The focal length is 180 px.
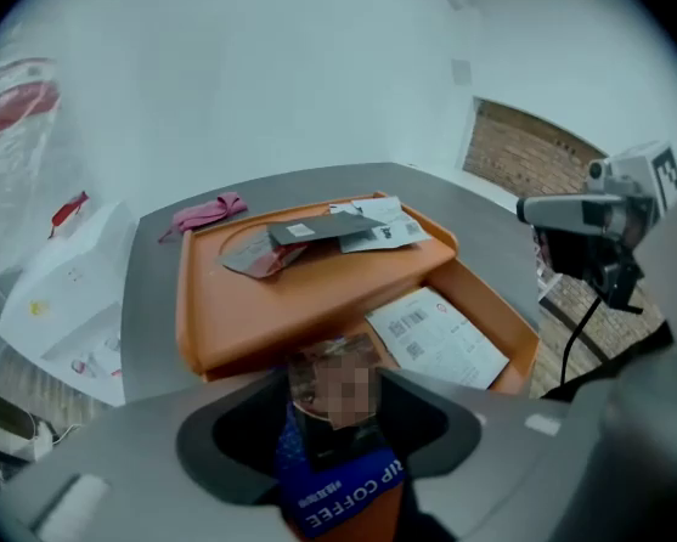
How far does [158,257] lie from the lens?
0.774 ft

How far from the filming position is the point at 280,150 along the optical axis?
1.774ft

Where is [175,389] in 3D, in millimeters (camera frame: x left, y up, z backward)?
(147, -106, -112)

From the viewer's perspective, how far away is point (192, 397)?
4.6 cm

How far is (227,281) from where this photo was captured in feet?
0.393

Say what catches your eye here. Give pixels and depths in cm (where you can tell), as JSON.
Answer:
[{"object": "orange tray", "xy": [309, 332]}, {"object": "dark packet", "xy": [317, 231], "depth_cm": 14.8}, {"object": "white packet", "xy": [439, 337], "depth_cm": 15.7}, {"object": "coffee packet", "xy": [343, 490]}]

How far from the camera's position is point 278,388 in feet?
0.234

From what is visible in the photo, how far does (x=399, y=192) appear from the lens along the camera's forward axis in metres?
0.520

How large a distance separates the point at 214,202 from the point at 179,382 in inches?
13.39

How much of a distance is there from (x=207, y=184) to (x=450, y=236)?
0.606 m

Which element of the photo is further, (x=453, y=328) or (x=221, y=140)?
(x=221, y=140)

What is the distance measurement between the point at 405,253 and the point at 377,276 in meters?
0.044

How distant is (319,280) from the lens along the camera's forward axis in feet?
0.424

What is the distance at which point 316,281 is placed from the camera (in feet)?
0.420

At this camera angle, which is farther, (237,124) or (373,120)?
(373,120)

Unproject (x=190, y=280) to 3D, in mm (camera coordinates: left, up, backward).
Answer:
(103, -5, -106)

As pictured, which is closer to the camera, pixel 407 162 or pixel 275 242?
pixel 275 242

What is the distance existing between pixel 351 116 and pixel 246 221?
74.4 cm
